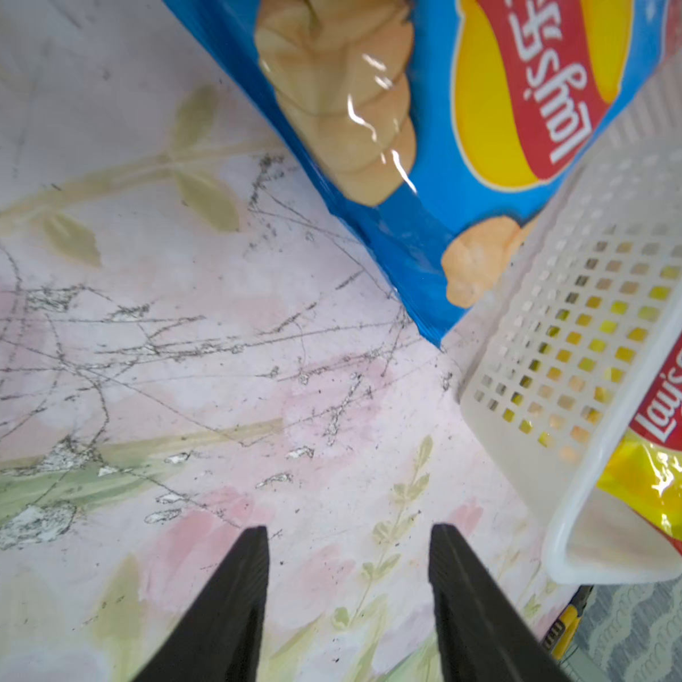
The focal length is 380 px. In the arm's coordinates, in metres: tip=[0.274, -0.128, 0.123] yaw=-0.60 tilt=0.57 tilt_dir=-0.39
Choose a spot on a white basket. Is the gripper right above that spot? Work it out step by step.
White basket: at (657, 211)
Where the gripper would land: (229, 375)
Offset right in the image ≈ 0.203 m
Offset up in the image ≈ 0.066 m
Image right, in the arm's axes = (cos(yaw), sin(yaw)) = (cos(-0.60), sin(-0.60)) = (0.825, -0.565)
Image up, in the arm's axes = (-sin(yaw), cos(yaw)) = (0.565, 0.825)
Move = offset right * image right + offset up * image up = 0.203 * (0.825, -0.565) + 0.066 * (0.565, 0.825) = (0.205, -0.060) m
Goal = tip + move = (0.274, -0.128) + (0.205, -0.060) = (0.479, -0.188) m
Distance to move = sqrt(0.205^2 + (-0.060)^2) = 0.214 m
Lined up (within 0.02 m)? 0.214 >= 0.02, so no
